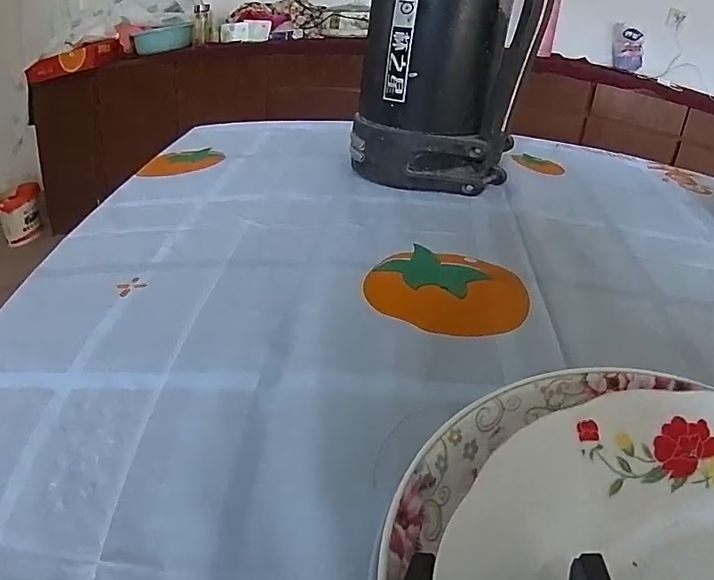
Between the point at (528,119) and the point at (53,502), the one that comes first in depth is the point at (53,502).
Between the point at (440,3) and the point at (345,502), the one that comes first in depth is the point at (345,502).
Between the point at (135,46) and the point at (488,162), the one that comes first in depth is the point at (488,162).
